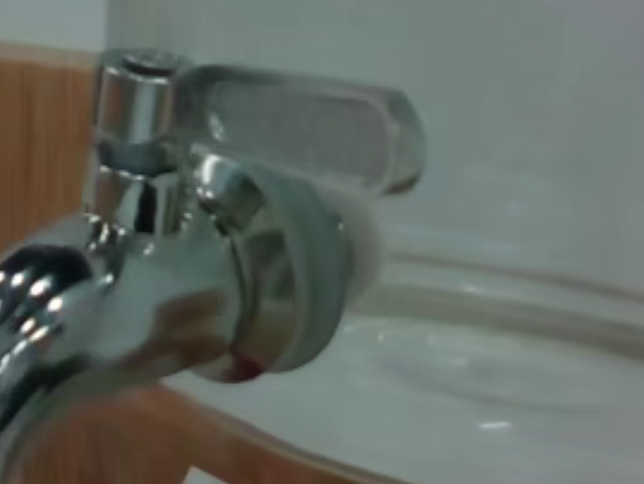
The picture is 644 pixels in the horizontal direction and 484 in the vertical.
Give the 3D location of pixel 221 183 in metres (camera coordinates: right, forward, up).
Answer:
(-0.014, 0.195, 0.008)

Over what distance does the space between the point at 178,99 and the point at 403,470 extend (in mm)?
68

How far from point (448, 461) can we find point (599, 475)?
2.1cm

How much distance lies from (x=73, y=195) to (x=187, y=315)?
0.086 meters

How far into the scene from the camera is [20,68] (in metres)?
0.268

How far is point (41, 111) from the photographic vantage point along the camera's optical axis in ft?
0.882

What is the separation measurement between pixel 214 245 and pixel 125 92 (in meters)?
0.026

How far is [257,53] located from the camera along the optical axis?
20.2 cm

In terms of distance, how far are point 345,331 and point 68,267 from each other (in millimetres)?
47

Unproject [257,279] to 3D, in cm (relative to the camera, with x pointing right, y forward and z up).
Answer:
(-0.9, 19.8, -0.5)

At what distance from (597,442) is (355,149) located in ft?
0.253

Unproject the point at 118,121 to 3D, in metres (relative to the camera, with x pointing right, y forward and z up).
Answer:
(-0.026, 0.182, 0.015)

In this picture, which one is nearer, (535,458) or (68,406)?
(68,406)

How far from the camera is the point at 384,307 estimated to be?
0.220 metres

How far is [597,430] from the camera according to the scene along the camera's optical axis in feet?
0.692

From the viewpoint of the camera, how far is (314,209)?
201 mm

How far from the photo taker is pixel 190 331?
19.6 cm

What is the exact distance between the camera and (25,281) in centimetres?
18.4

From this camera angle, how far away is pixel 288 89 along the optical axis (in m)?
0.163
